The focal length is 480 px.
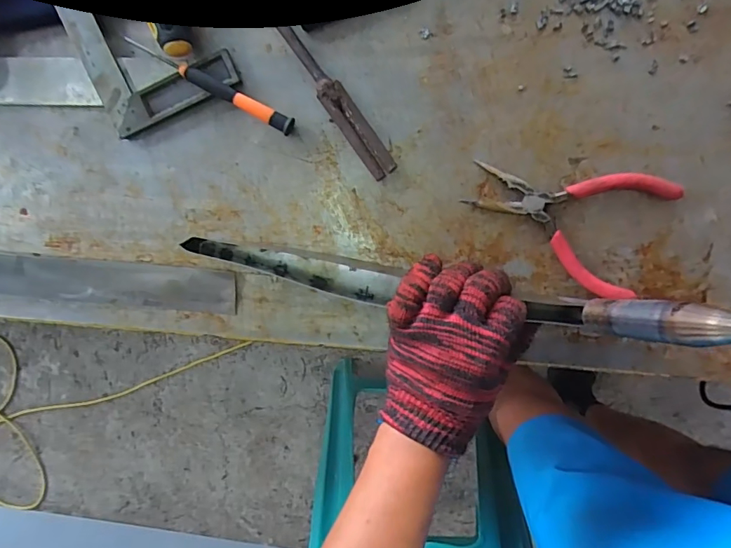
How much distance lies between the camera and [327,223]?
0.40 metres

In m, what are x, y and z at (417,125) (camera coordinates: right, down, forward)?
(0.041, -0.117, 0.380)

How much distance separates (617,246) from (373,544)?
0.28m

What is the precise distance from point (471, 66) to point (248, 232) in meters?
0.22

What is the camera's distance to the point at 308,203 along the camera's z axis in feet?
1.30

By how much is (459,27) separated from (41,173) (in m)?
0.37

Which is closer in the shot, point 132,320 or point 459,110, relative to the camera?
point 459,110

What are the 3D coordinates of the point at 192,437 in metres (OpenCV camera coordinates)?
(-0.447, 0.423, 1.246)

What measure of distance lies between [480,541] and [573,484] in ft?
0.43

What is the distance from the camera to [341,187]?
39.1cm

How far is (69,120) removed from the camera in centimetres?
40.6

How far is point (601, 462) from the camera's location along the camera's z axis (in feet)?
1.65

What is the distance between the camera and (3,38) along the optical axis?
40.3 cm

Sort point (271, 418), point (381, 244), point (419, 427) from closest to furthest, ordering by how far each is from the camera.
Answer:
1. point (419, 427)
2. point (381, 244)
3. point (271, 418)

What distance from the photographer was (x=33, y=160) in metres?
0.42

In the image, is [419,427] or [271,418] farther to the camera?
[271,418]

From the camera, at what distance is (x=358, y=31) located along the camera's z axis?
0.38 meters

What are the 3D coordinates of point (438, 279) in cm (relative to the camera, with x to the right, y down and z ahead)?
(5.1, 0.4, 33.6)

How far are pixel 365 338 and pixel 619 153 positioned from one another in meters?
0.24

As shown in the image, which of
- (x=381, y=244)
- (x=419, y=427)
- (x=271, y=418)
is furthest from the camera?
(x=271, y=418)

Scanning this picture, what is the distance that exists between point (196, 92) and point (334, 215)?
14.8 cm

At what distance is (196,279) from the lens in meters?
0.41

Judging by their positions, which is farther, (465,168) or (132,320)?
(132,320)
